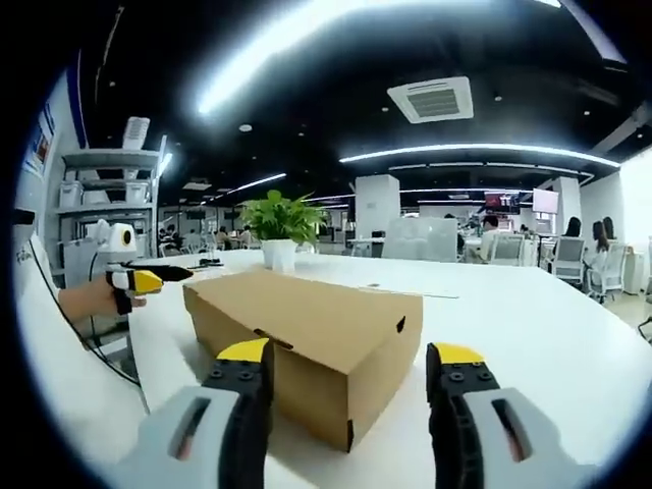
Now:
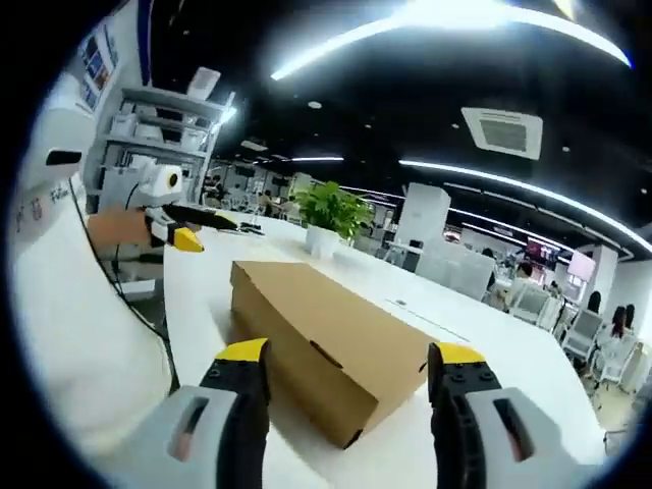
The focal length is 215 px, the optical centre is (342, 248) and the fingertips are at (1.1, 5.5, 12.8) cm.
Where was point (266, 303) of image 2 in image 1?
[224, 316]
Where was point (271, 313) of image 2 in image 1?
[231, 326]
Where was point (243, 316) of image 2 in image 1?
[208, 340]
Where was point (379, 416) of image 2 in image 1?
[374, 397]
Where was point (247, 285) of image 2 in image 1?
[202, 306]
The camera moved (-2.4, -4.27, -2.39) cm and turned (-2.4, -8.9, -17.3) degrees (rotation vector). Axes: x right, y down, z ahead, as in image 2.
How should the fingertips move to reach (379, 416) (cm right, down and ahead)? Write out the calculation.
Same point in image 1: (374, 397)
Lens distortion: too large to triangulate
Estimated depth ≈ 14.5 cm
Right of the camera ≈ 3.3 cm
Down from the camera ≈ 14.9 cm
From the fingertips = (right, down, depth) - fingertips = (3.3, 14.9, 14.5) - (1.1, 5.5, 12.8) = (2.2, 9.4, 1.7) cm
Between the fingers? no
